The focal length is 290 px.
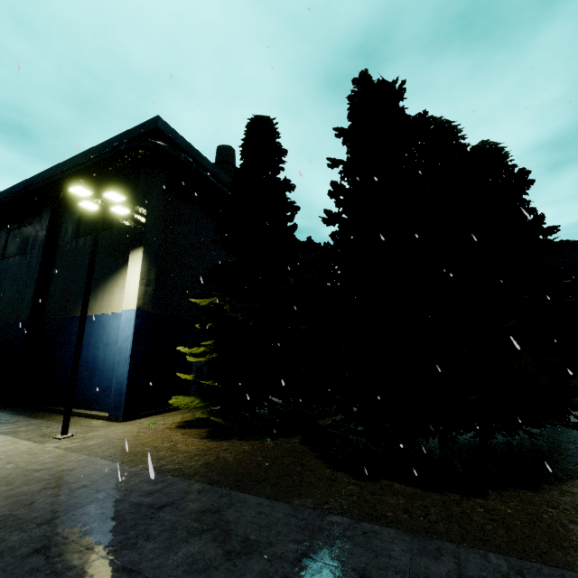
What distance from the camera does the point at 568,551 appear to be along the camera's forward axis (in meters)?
4.50

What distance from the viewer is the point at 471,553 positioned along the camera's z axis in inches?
167

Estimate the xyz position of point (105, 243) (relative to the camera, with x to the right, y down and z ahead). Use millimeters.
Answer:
(-11079, -2749, 17422)

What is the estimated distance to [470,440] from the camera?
10422 millimetres

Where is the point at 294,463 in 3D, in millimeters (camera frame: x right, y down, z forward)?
(165, 4918, 8133)

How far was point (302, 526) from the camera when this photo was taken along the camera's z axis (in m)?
4.90

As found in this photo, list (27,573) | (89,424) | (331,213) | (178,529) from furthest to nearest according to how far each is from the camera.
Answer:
(89,424)
(331,213)
(178,529)
(27,573)

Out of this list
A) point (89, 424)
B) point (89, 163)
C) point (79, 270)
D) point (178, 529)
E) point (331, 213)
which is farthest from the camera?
point (79, 270)

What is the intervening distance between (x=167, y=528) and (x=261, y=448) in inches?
195

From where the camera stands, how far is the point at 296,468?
7809 mm

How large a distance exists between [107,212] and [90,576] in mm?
18932

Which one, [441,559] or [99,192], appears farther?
[99,192]

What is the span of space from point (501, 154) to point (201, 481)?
60.8 ft

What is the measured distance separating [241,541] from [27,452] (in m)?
8.26

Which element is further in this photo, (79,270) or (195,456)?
(79,270)

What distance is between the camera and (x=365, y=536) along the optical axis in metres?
4.61

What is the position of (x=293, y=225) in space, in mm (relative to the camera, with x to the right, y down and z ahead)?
(212, -3329, 15109)

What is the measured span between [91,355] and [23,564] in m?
13.8

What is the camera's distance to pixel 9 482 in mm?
6559

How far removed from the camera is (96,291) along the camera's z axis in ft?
55.2

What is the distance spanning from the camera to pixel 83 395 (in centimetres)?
1543

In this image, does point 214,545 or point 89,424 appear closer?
point 214,545

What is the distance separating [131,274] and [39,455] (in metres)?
8.73
